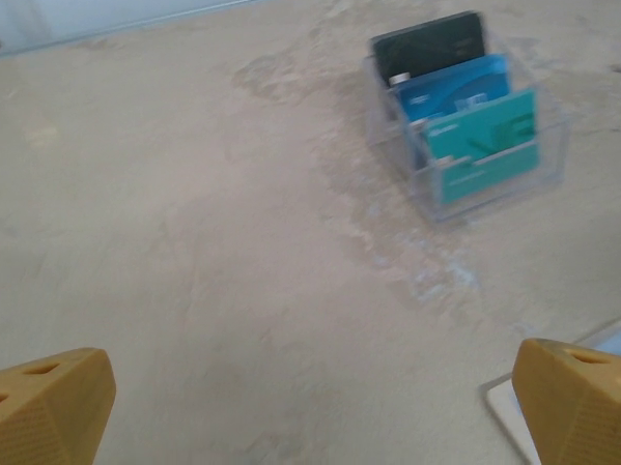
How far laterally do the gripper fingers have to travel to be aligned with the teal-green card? Around 116 millimeters to the right.
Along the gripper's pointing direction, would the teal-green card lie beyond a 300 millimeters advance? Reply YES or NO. NO.
